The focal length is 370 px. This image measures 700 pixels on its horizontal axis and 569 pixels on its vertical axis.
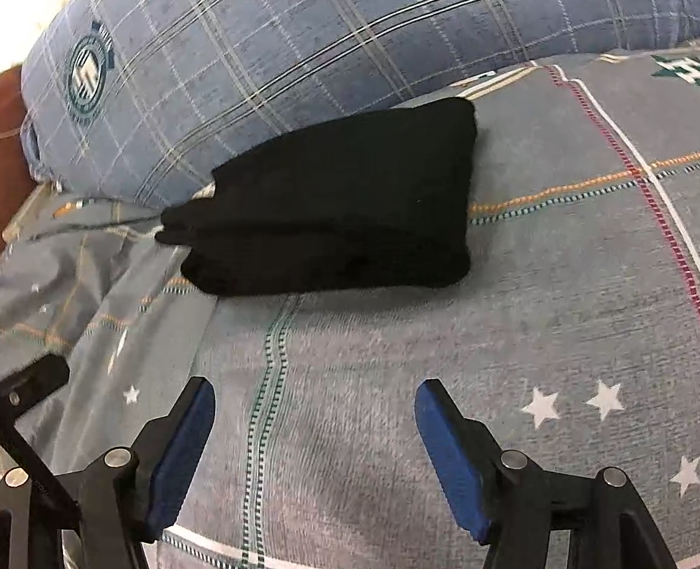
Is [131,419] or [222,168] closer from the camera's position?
[131,419]

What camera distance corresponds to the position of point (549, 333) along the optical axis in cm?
15.6

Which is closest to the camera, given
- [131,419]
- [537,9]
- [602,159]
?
[602,159]

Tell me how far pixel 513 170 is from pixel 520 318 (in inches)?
4.53

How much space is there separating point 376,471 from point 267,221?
14.2cm

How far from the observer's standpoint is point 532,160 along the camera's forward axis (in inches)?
8.87

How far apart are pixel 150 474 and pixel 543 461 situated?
0.458ft

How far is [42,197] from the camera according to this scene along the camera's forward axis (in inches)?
21.53

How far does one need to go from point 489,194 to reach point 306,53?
301mm

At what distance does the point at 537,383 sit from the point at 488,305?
4.9 centimetres

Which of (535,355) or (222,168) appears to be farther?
(222,168)

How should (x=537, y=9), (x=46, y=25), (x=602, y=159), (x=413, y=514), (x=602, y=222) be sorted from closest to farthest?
(x=413, y=514)
(x=602, y=222)
(x=602, y=159)
(x=537, y=9)
(x=46, y=25)

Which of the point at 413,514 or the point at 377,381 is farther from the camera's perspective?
the point at 377,381

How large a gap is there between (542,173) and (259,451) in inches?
9.55

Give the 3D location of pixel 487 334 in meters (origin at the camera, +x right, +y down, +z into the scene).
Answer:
(0.067, 0.024, 0.172)

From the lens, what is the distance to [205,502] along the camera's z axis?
0.182 m

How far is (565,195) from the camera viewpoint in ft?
0.640

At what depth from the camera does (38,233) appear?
0.464 metres

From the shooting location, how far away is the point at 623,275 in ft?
0.488

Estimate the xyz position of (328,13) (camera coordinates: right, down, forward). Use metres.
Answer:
(-0.017, -0.315, 0.350)

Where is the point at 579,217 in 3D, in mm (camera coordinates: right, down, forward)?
(132, -37, 181)

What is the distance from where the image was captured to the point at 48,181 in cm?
55.8

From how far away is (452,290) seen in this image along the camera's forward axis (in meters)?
0.195
